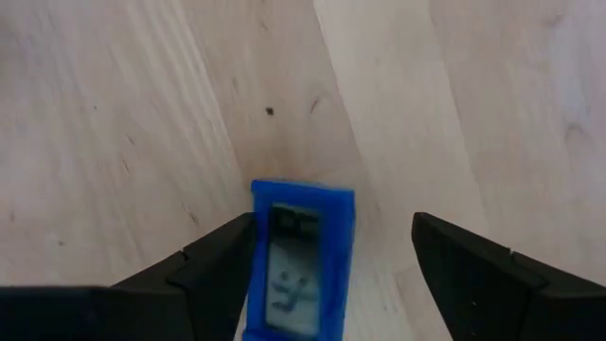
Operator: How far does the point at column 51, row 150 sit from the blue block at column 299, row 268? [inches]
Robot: 4.0 inches
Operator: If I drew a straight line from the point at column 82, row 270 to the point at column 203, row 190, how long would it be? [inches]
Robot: 2.2 inches
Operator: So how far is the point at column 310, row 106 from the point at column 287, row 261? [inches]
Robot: 2.4 inches
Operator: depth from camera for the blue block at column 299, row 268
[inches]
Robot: 4.2 inches
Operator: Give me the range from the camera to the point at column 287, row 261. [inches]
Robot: 4.3 inches
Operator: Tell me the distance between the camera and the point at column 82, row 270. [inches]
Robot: 4.6 inches
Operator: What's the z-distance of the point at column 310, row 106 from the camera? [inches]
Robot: 4.9 inches
